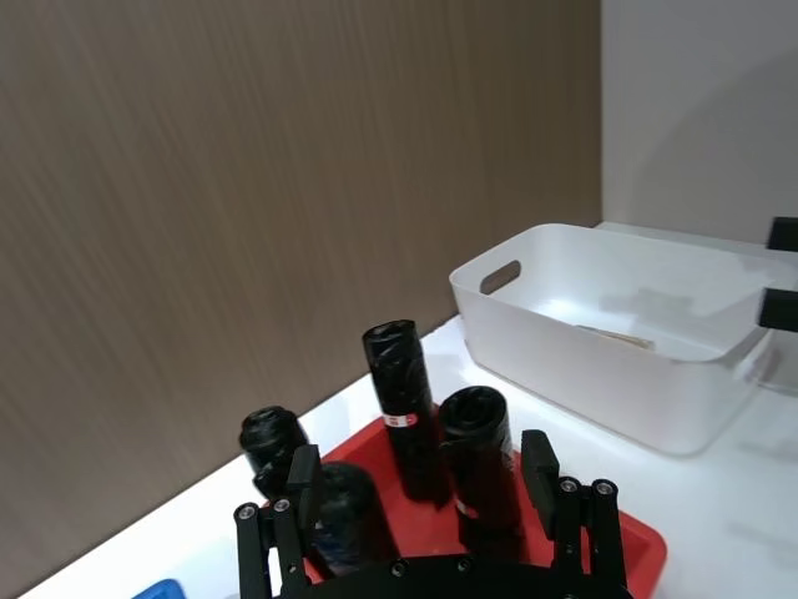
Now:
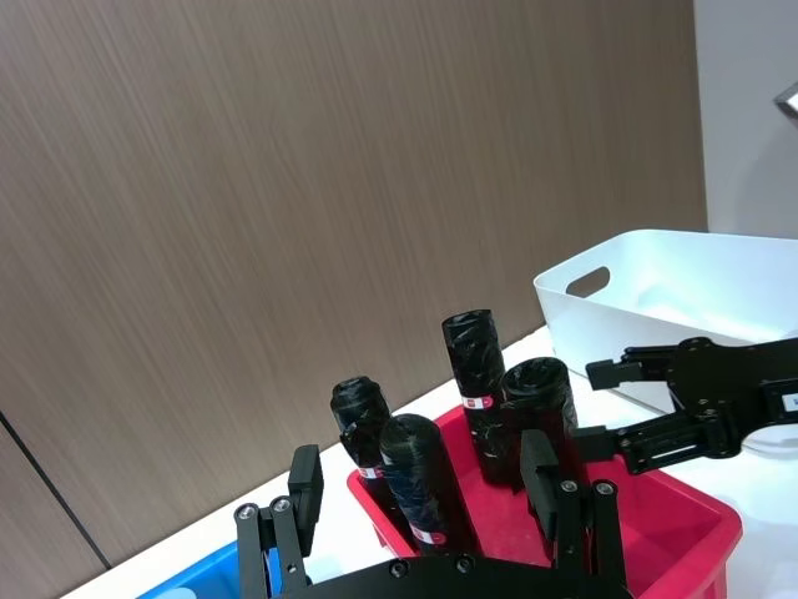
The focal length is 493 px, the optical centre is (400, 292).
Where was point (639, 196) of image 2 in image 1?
[546, 186]
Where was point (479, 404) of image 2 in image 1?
[402, 422]
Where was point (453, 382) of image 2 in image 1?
[366, 383]
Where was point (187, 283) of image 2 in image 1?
[46, 287]
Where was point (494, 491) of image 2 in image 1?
[416, 507]
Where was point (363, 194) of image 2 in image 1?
[268, 179]
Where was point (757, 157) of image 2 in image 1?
[651, 155]
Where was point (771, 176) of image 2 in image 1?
[661, 174]
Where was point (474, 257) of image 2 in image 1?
[388, 249]
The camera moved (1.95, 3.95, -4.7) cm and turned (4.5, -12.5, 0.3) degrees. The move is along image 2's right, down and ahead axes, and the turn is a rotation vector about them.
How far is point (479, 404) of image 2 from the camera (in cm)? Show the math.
Match in image 1: (402, 422)
Lens distortion: small
Corrected for the turn = (402, 422) rotated by (-4.5, 12.5, -0.3) degrees = (514, 468)
Disparity in y = 468 − 404 = 64 px
Pixels from centre = 468 − 292 = 176 px
Depth = (focal length × move down − pixels from centre × move ahead) ÷ disparity = (493 × 3.95 − 176 × (-4.7)) ÷ 64 = (1947.35 − (-827.2)) ÷ 64 = 2774.55 ÷ 64 = 43.4 cm
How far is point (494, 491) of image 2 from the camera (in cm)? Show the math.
Match in image 1: (416, 507)
Lens distortion: small
Corrected for the turn = (416, 507) rotated by (-4.5, 12.5, -0.3) degrees = (530, 563)
Disparity in y = 563 − 491 = 72 px
Pixels from centre = 563 − 292 = 271 px
Depth = (focal length × move down − pixels from centre × move ahead) ÷ disparity = (493 × 3.95 − 271 × (-4.7)) ÷ 72 = (1947.35 − (-1273.7)) ÷ 72 = 3221.05 ÷ 72 = 44.7 cm
